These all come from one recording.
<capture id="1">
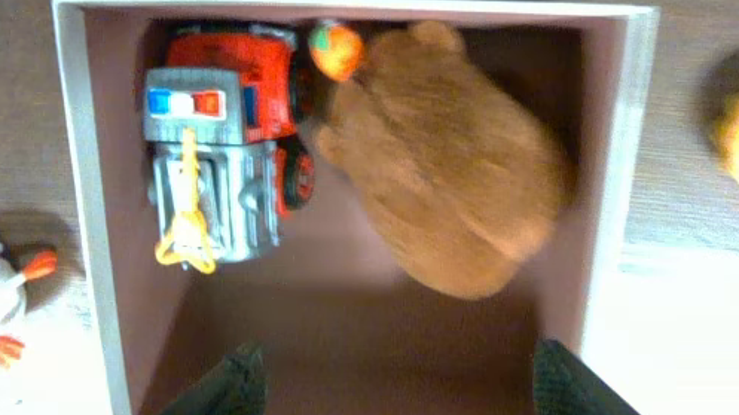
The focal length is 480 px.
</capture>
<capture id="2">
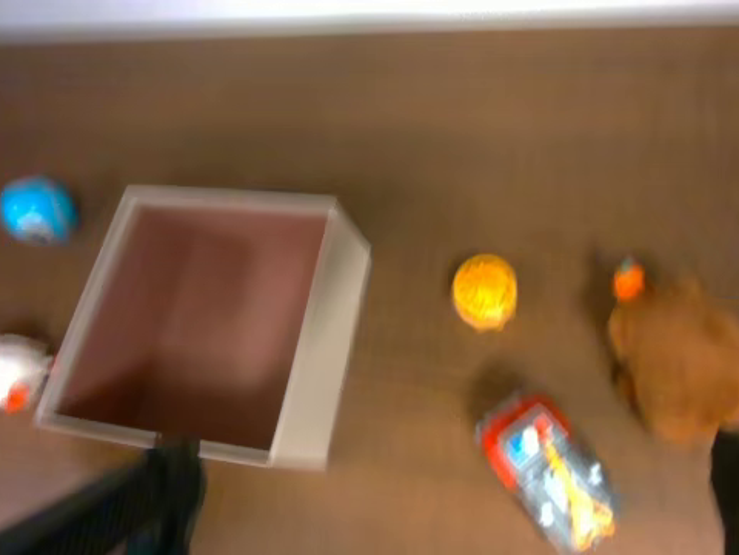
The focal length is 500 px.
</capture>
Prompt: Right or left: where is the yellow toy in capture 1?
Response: left

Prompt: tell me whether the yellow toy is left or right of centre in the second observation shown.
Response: right

